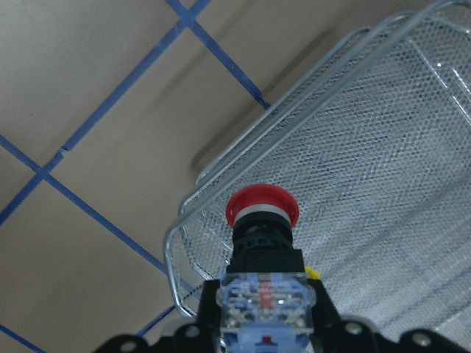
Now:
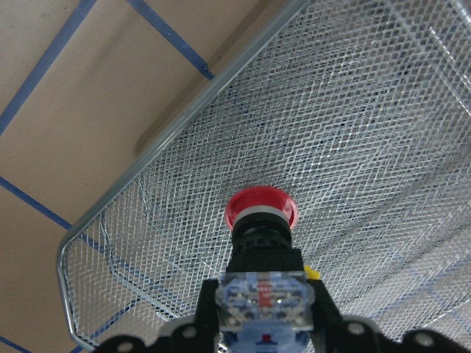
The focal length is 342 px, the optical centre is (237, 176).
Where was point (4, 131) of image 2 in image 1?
[76, 145]
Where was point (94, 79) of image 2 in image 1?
[164, 103]
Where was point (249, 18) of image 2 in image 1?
[300, 58]
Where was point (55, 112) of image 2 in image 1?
[125, 130]
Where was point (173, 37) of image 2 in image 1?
[235, 70]
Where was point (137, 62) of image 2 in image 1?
[202, 89]
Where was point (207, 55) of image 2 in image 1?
[262, 86]
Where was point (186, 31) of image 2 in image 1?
[247, 66]
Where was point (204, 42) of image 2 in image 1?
[260, 75]
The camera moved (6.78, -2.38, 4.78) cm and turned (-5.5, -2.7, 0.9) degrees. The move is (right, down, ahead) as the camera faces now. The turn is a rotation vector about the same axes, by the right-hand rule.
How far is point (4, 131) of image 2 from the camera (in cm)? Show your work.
Same point in image 1: (76, 145)
Lens distortion: small
With the camera's turn undone = (76, 145) rotated by (5.5, 2.7, -0.9) degrees = (93, 115)
Parallax in x = 93 - 4 = 89 px
Pixels from centre = 93 - 237 = -144 px
Depth = (focal length * move right - pixels from centre * move ahead) / parallax = (342 * 6.78 - (-144) * 4.78) / 89 = (2318.76 - (-688.32)) / 89 = 3007.08 / 89 = 33.8 cm
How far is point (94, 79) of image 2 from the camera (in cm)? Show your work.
Same point in image 1: (164, 103)
Lens distortion: small
With the camera's turn undone = (164, 103) rotated by (5.5, 2.7, -0.9) degrees = (178, 70)
Parallax in x = 178 - 94 = 84 px
Pixels from centre = 178 - 237 = -59 px
Depth = (focal length * move right - pixels from centre * move ahead) / parallax = (342 * 6.78 - (-59) * 4.78) / 84 = (2318.76 - (-282.02)) / 84 = 2600.78 / 84 = 31.0 cm
